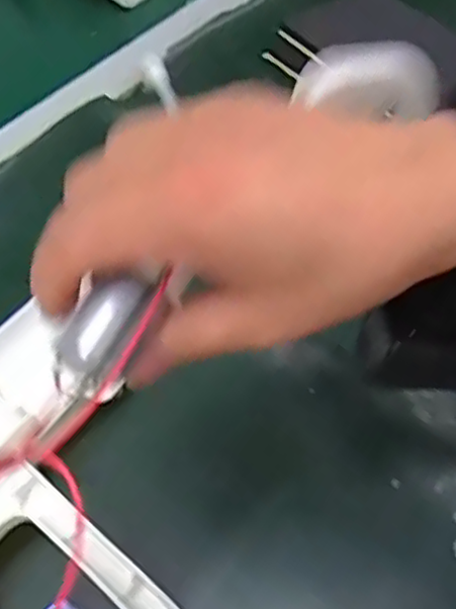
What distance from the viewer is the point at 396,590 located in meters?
0.298

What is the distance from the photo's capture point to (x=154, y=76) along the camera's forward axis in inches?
15.28

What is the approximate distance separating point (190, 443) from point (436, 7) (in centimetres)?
43.6

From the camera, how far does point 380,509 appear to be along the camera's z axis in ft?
1.044

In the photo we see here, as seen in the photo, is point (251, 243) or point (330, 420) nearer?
point (251, 243)

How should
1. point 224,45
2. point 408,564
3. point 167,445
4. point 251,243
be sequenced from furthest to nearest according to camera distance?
point 224,45
point 167,445
point 408,564
point 251,243

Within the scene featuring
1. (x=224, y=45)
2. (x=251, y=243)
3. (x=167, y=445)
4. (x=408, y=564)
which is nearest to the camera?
(x=251, y=243)

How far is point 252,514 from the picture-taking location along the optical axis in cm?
32.3

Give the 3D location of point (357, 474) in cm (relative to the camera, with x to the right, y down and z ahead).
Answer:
(6.1, 7.9, 32.8)

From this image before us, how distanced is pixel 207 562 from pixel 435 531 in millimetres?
101

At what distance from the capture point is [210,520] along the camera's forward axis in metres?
0.323

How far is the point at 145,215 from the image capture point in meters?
0.179

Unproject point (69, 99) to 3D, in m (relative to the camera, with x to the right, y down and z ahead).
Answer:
(-0.114, -0.148, 0.502)

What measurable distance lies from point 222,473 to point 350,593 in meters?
0.076

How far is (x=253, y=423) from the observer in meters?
0.345

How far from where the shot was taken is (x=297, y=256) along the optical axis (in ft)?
0.596

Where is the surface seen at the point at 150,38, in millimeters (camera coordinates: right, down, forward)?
(-59, -203, 525)

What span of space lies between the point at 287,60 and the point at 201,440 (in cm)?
30.3

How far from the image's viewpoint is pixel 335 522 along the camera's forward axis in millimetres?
317

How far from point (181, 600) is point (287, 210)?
0.643 feet

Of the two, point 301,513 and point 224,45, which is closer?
point 301,513

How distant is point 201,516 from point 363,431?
0.283 ft
